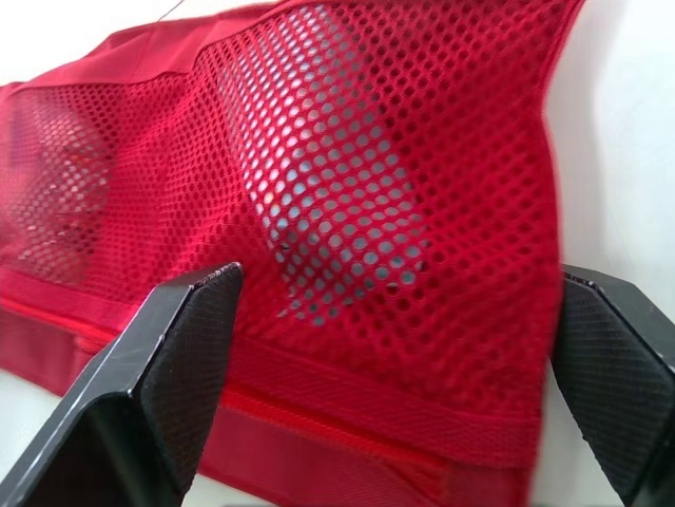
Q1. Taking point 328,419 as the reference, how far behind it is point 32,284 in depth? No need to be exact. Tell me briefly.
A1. The range offset of point 32,284 beyond point 328,419 is 6cm.

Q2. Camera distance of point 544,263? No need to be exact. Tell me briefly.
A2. Measured from the camera, point 544,263 is 8cm away.

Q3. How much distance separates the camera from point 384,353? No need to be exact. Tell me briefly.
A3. The range from the camera to point 384,353 is 9cm.

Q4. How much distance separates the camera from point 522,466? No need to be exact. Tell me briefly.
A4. Measured from the camera, point 522,466 is 8cm away.

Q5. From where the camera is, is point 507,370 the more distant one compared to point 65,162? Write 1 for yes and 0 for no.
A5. 0

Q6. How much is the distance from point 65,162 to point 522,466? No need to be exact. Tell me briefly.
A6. distance from point 65,162 to point 522,466 is roughly 18cm

